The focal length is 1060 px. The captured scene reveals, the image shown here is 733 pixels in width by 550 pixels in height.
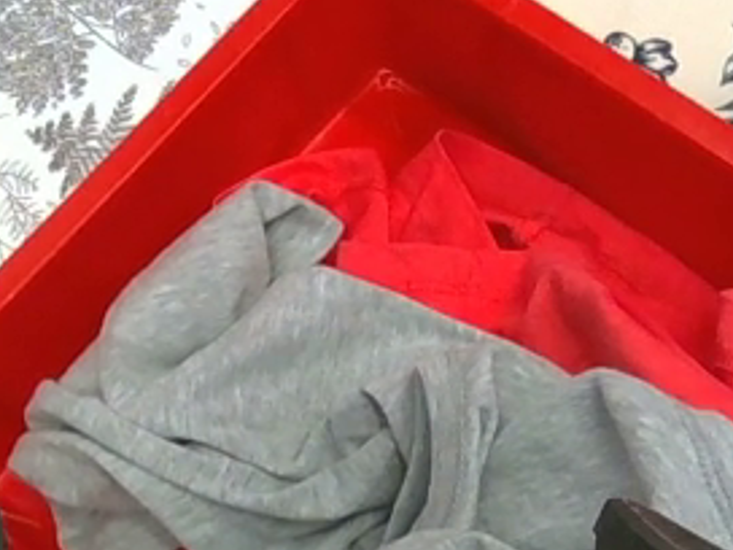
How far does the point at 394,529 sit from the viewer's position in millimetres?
326

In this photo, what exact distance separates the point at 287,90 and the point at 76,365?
13.6 centimetres

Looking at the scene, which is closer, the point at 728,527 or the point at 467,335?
the point at 728,527

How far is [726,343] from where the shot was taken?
32.6 centimetres

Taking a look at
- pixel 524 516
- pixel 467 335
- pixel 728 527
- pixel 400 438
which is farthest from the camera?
pixel 467 335

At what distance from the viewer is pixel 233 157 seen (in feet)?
1.377

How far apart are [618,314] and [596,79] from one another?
8.8 cm

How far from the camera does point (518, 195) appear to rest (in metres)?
0.431

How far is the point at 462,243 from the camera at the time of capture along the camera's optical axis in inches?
16.20

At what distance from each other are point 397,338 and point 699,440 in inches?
5.13

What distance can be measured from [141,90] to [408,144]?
0.416 feet

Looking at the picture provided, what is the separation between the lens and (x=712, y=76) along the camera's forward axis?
443 millimetres

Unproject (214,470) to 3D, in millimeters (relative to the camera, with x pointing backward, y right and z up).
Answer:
(-330, -48, -62)

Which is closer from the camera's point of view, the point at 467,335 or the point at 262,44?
the point at 467,335

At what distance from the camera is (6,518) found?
40.5 centimetres

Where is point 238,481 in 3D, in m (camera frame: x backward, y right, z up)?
(-0.333, -0.041, -0.066)

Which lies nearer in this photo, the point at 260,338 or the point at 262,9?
the point at 260,338

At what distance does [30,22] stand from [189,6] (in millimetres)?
78

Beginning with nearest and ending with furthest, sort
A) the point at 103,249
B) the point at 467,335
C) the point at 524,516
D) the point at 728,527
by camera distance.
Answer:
the point at 728,527 < the point at 524,516 < the point at 467,335 < the point at 103,249

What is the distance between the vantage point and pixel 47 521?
0.404 meters

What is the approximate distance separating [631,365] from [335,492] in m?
0.101

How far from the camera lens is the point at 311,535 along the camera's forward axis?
1.157 feet

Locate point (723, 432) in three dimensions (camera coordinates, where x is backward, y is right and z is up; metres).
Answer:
(-0.259, 0.086, -0.039)
